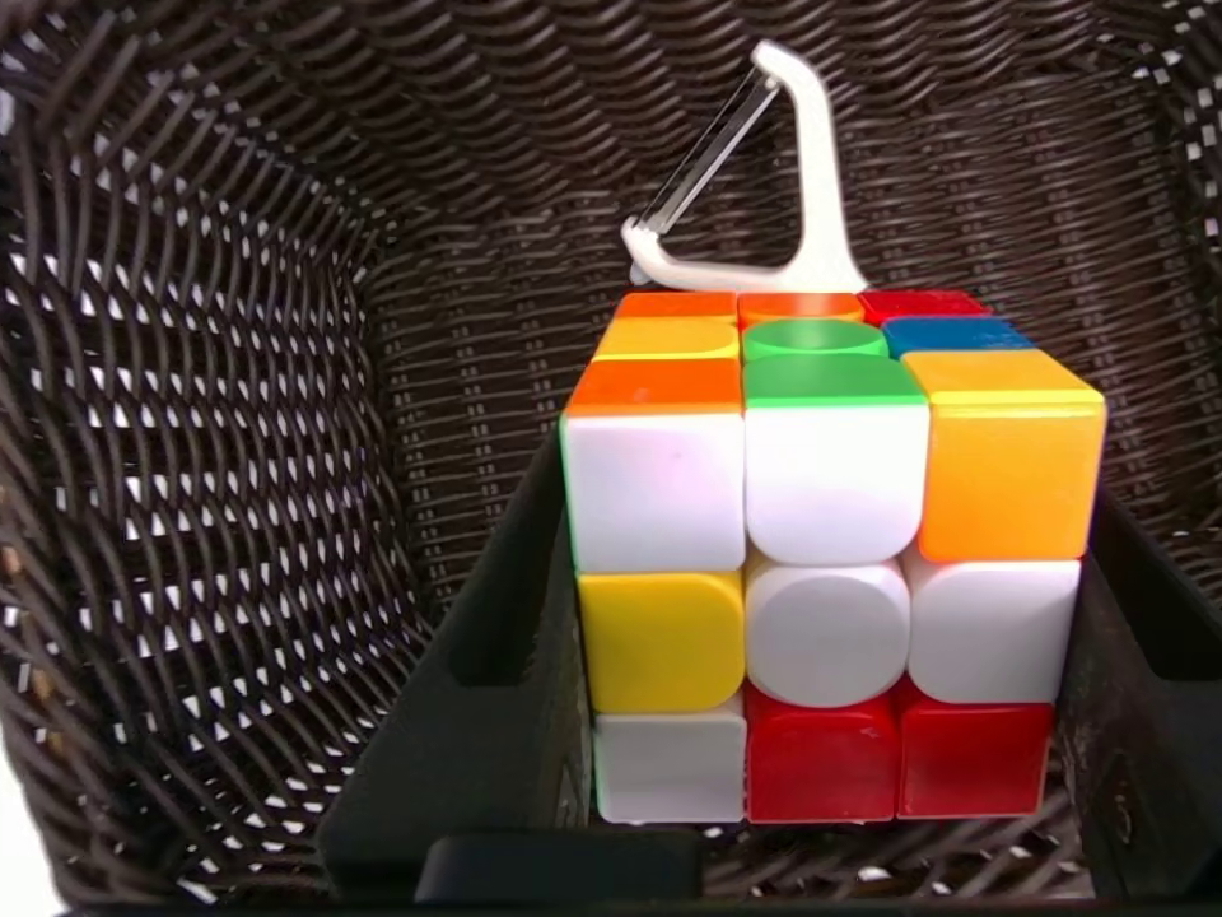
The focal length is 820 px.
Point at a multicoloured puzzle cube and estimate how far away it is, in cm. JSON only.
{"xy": [834, 447], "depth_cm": 9.2}
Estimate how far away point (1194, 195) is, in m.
0.214
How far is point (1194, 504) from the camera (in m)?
0.216
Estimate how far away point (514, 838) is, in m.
0.063
